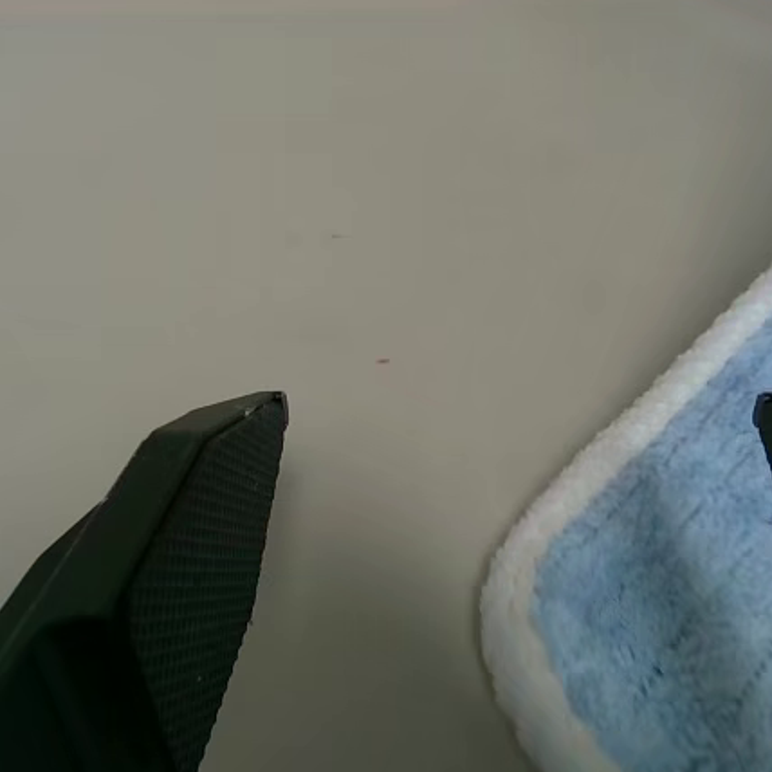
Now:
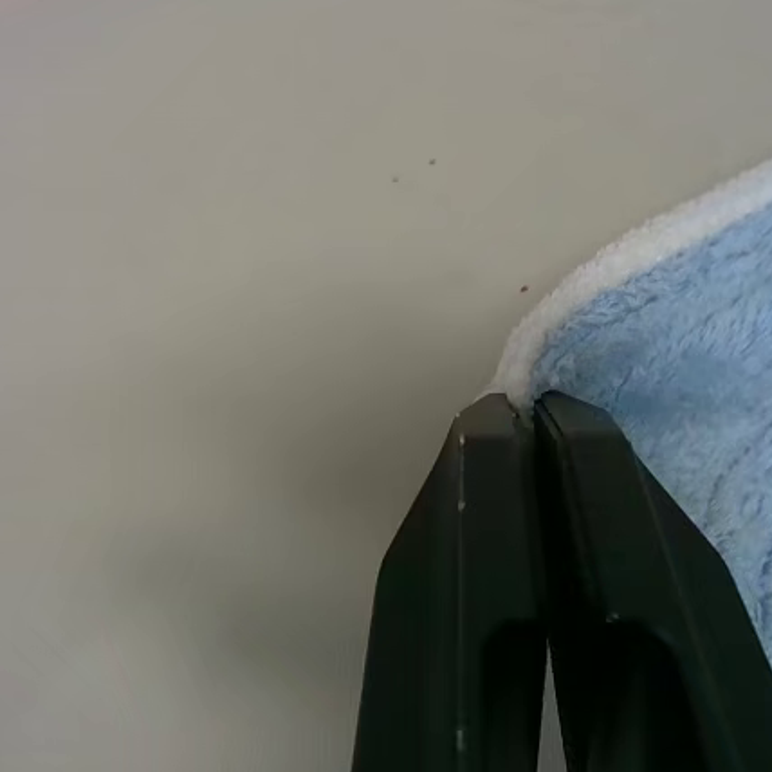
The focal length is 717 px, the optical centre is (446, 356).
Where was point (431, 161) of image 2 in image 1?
[303, 244]
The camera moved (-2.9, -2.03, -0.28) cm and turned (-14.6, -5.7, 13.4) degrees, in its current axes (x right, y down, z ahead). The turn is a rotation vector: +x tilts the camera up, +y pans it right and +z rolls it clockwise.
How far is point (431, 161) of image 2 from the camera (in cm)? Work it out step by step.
Same point in image 1: (303, 244)
Lens distortion: small
With the camera's turn undone = (303, 244) rotated by (14.6, 5.7, -13.4) degrees = (323, 81)
Disparity in x = 323 - 431 = -108 px
Pixels from centre = 323 - 446 = -123 px
Depth = (focal length × move right - pixels from centre × move ahead) / disparity = (717 × (-2.9) - (-123) × (-0.28)) / (-108) = (-2079.3 - 34.44) / (-108) = -2113.74 / (-108) = 19.6 cm
